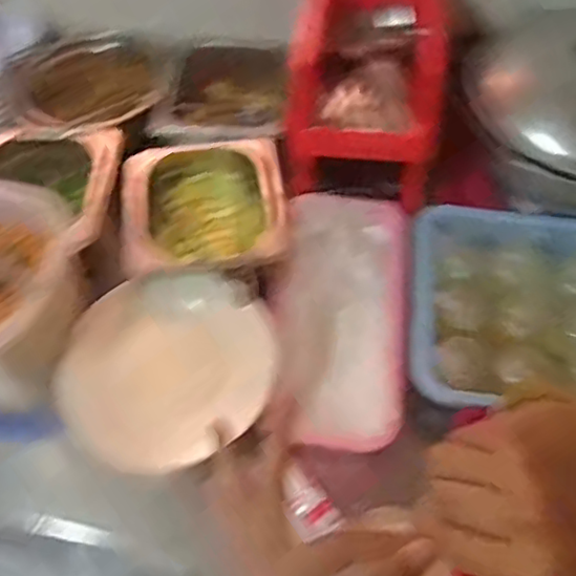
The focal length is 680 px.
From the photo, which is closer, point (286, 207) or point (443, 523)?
point (443, 523)

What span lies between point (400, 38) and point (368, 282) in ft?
0.95

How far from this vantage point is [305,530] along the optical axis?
630 mm

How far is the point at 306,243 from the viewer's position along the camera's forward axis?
2.411 feet

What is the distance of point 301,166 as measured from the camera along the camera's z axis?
750mm

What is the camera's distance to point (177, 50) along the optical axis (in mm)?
855

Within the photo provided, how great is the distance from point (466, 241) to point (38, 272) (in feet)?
1.39

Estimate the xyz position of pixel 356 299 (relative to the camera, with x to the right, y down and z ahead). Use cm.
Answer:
(7.0, 0.8, 72.5)

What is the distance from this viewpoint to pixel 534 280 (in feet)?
2.28

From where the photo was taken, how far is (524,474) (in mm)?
310

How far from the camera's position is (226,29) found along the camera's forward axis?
2.728 ft

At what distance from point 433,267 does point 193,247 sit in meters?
0.24

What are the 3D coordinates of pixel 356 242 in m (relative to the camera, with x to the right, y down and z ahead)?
(0.072, -0.053, 0.739)

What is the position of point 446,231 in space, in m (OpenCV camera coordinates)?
(0.161, -0.062, 0.710)

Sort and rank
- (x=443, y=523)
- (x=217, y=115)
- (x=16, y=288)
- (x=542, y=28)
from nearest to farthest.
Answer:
(x=443, y=523)
(x=16, y=288)
(x=542, y=28)
(x=217, y=115)

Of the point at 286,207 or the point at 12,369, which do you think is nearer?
the point at 12,369

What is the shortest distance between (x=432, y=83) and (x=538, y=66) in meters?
0.12

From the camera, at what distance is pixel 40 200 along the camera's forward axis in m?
0.63

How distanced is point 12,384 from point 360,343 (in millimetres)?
349

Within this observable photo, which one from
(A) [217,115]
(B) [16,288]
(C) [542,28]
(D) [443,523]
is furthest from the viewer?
(A) [217,115]

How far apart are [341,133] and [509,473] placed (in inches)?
17.10

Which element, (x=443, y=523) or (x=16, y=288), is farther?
(x=16, y=288)

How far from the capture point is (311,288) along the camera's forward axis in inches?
29.15
